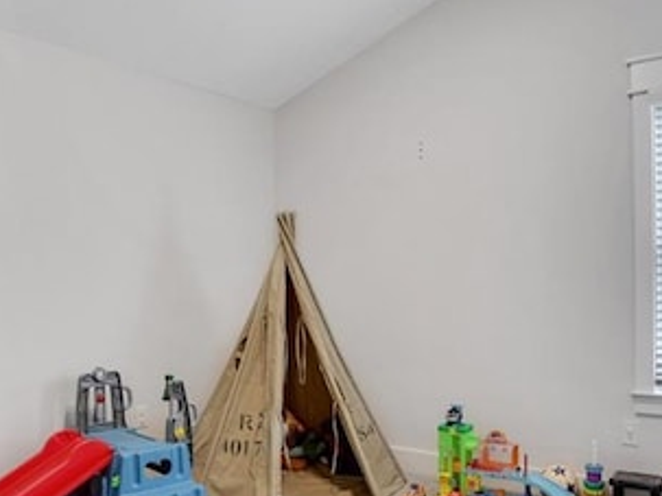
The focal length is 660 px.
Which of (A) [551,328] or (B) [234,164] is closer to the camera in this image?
(A) [551,328]

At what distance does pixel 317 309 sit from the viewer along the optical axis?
3768 mm

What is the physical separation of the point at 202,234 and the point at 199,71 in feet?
3.12

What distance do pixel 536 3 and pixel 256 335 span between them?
7.58 feet

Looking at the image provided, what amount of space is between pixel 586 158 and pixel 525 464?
160 centimetres

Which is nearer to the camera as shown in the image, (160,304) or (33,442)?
(33,442)

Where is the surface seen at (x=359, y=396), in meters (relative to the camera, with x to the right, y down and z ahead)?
(0.16, 0.85, 3.71)

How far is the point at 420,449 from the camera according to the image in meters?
3.85

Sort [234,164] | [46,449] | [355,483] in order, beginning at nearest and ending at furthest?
[46,449] < [355,483] < [234,164]

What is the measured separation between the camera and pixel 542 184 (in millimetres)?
3519

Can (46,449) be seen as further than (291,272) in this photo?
No

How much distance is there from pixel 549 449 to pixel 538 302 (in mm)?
773

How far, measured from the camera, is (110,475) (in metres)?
2.84

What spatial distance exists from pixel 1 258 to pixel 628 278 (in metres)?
3.02

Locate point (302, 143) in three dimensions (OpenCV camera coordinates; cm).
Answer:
(-19, -68, 443)

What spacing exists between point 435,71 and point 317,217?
3.78 feet

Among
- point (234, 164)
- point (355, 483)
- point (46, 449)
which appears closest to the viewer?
point (46, 449)

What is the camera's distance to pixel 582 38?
3461mm

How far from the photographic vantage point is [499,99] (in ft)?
12.1

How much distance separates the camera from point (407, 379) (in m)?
3.92

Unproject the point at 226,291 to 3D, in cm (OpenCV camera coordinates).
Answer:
(-66, 28, 416)

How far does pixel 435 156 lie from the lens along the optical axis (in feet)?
12.7

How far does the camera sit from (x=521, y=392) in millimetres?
3524
